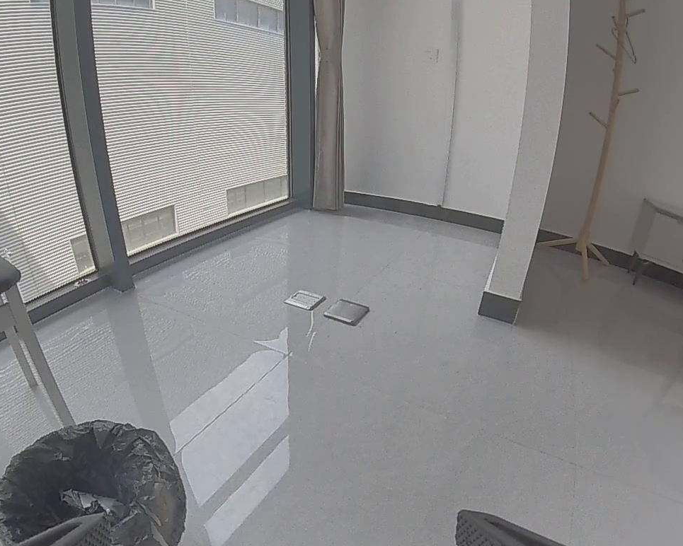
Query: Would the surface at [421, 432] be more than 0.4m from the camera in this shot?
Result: yes
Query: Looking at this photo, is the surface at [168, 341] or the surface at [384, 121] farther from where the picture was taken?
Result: the surface at [384, 121]
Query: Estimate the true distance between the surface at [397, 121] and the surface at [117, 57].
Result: 1.73m
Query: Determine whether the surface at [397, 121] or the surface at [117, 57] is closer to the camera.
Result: the surface at [117, 57]
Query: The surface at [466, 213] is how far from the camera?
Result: 2.44m
